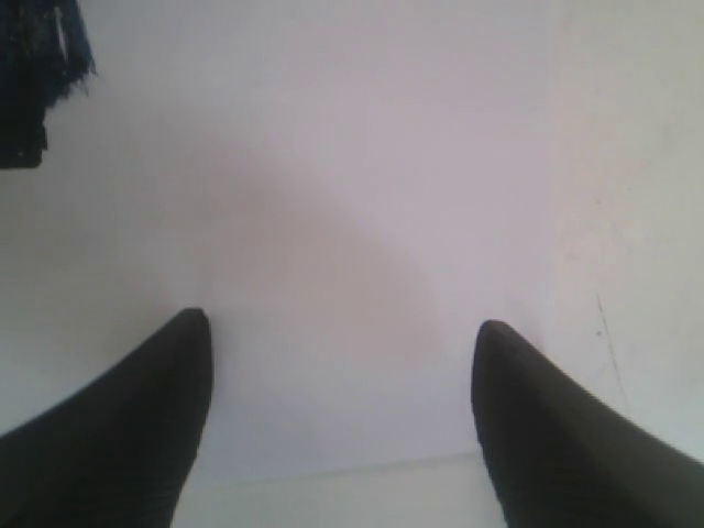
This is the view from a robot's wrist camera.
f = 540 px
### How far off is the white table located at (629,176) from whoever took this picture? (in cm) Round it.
15 centimetres

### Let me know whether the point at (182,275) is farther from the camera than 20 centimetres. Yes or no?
no

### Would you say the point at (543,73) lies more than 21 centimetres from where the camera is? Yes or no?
no

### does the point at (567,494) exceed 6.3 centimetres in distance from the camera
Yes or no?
yes

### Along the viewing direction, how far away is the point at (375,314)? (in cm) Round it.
14 centimetres

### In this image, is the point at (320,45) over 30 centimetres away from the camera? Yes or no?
no

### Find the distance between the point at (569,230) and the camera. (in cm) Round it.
15 centimetres

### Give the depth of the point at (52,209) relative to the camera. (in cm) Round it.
13 centimetres

